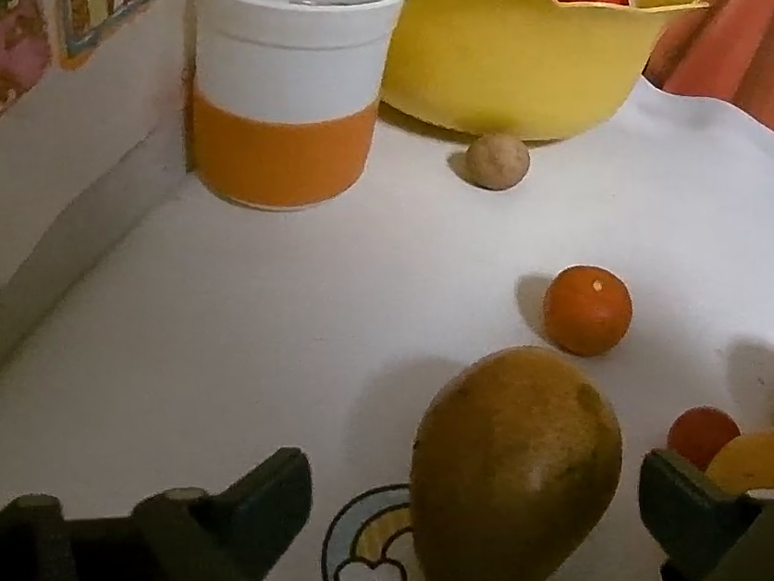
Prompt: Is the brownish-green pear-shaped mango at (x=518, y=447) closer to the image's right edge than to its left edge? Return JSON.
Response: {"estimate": "yes"}

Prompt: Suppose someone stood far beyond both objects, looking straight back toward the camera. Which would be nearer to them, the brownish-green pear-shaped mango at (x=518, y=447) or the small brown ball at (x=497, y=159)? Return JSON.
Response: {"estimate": "the small brown ball"}

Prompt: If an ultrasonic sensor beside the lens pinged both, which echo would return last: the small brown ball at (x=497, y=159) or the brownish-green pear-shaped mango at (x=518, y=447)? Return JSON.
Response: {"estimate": "the small brown ball"}

